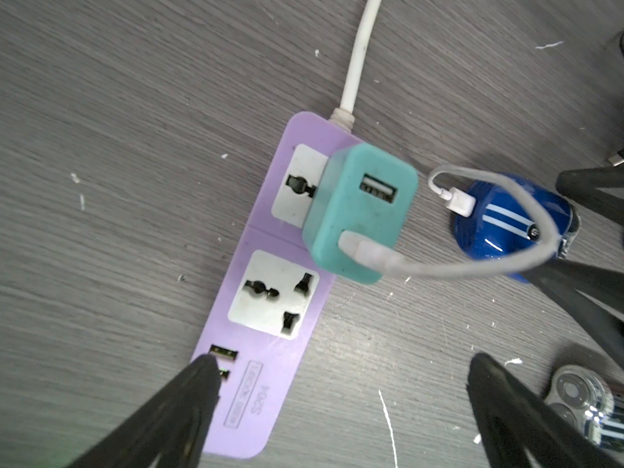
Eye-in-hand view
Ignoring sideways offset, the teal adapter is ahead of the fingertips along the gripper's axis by 2 centimetres.
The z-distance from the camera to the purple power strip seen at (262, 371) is 13 centimetres.
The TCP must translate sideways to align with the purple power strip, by 4 centimetres left.
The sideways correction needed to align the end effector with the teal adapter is 1 centimetre right.
